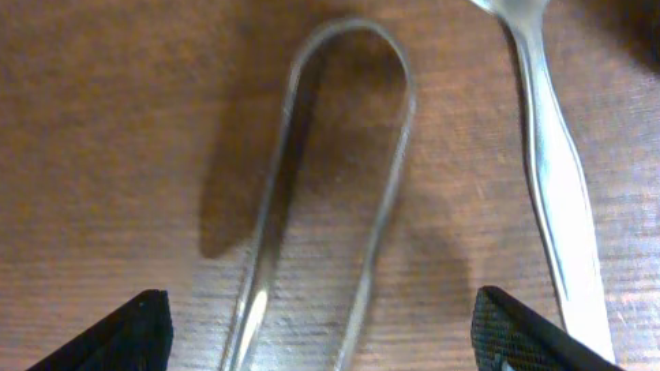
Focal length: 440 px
From the camera's view, is it false that the slim metal handle at pixel <558, 186> is to the right of the gripper?
a) no b) yes
a) no
Nudging the slim metal handle at pixel <558, 186> sideways with fingers on its left side in the camera's view: toward the gripper or away from the gripper?
a) toward the gripper b) away from the gripper
b) away from the gripper
